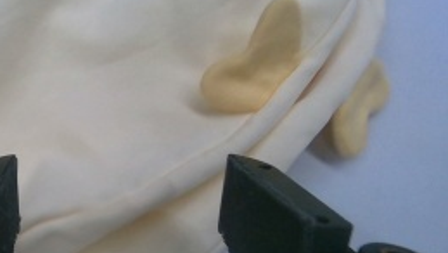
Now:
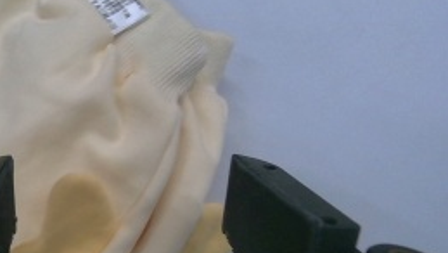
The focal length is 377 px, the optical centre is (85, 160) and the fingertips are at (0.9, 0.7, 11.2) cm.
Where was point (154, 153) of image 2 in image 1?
[337, 4]
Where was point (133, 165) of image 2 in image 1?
[321, 8]
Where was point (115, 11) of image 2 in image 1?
out of view
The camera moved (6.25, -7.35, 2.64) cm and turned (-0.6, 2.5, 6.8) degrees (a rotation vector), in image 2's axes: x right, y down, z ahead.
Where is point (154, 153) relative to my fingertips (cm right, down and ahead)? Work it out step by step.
Same point in image 1: (337, 4)
Lens distortion: small
With the camera's turn undone = (337, 4) rotated by (0.6, -2.5, -6.8) degrees = (295, -24)
Parallax in y = -24 - 153 = -177 px
Pixels from centre = -24 - 160 = -184 px
Depth = (focal length · move down - pixels from centre · move ahead) / parallax = (377 · (-7.35) - (-184) · 2.64) / (-177) = (-2770.95 - (-485.76)) / (-177) = -2285.19 / (-177) = 12.9 cm
Right of the camera = (x - centre x) · depth / focal length = (154 - 85) · 12.9 / 377 = 2.4 cm
Down from the camera = (y - centre y) · depth / focal length = (153 - 160) · 12.9 / 377 = -0.2 cm
From the fingertips = (right, down, depth) - fingertips = (2.4, -0.2, 12.9) - (0.9, 0.7, 11.2) = (1.5, -0.9, 1.7) cm
Is that point where the fingertips would close? no
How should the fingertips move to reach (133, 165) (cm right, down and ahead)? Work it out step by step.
Same point in image 1: (321, 8)
Lens distortion: small
With the camera's turn undone = (321, 8) rotated by (0.6, -2.5, -6.8) degrees = (280, -18)
Parallax in y = -18 - 165 = -183 px
Pixels from centre = -18 - 160 = -178 px
Depth = (focal length · move down - pixels from centre · move ahead) / parallax = (377 · (-7.35) - (-178) · 2.64) / (-183) = (-2770.95 - (-469.92)) / (-183) = -2301.03 / (-183) = 12.6 cm
Right of the camera = (x - centre x) · depth / focal length = (133 - 85) · 12.6 / 377 = 1.6 cm
Down from the camera = (y - centre y) · depth / focal length = (165 - 160) · 12.6 / 377 = 0.2 cm
From the fingertips = (right, down, depth) - fingertips = (1.6, 0.2, 12.6) - (0.9, 0.7, 11.2) = (0.7, -0.5, 1.4) cm
Is that point where the fingertips would close? maybe
